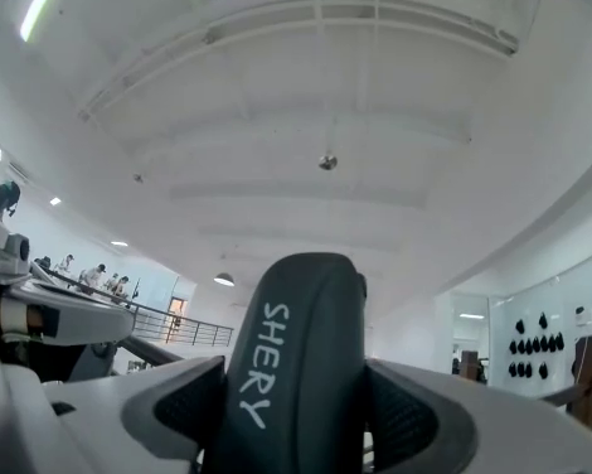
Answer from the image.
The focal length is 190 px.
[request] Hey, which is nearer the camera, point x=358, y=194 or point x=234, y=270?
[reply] Point x=358, y=194 is closer to the camera.
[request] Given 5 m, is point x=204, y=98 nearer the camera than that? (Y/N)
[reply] Y
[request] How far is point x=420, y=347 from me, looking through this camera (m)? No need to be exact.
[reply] Depth: 2.9 m.
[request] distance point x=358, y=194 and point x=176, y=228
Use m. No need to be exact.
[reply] Just about 4.8 m.
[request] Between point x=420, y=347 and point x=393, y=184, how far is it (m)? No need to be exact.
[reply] ~3.1 m
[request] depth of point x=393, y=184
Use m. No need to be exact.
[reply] It's about 3.1 m away.
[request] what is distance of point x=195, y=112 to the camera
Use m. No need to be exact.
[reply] The depth is 2.5 m.
